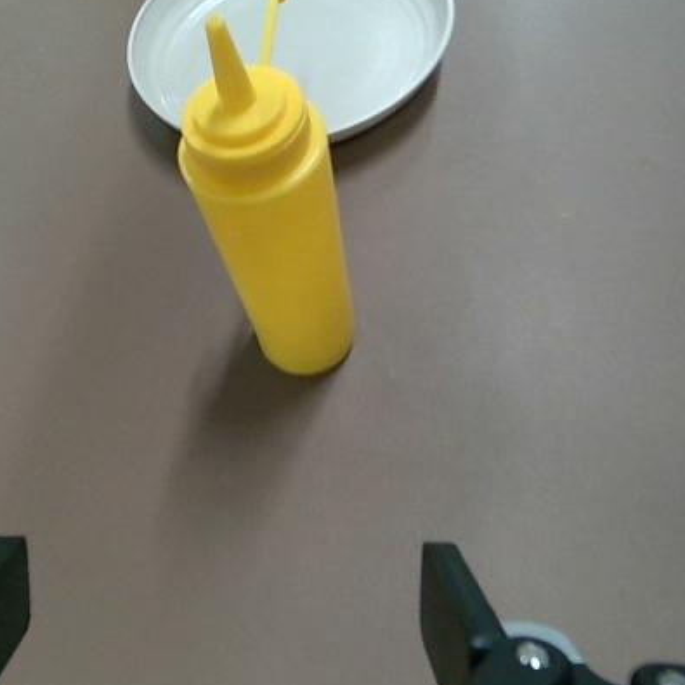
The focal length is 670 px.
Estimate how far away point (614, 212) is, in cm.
33.1
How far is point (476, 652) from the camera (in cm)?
11.1
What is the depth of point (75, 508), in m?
0.30
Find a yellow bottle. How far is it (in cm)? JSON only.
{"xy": [254, 151], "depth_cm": 19.4}
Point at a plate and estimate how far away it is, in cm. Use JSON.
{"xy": [368, 9], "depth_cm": 42.2}
